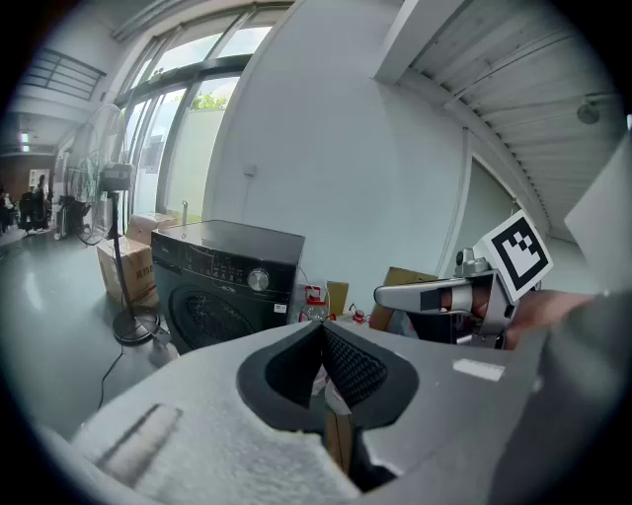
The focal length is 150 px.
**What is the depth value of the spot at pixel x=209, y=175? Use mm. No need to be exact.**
1001 millimeters

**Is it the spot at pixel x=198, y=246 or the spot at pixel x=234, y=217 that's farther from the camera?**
The spot at pixel x=234, y=217

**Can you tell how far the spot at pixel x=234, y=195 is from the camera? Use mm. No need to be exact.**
1069 millimeters

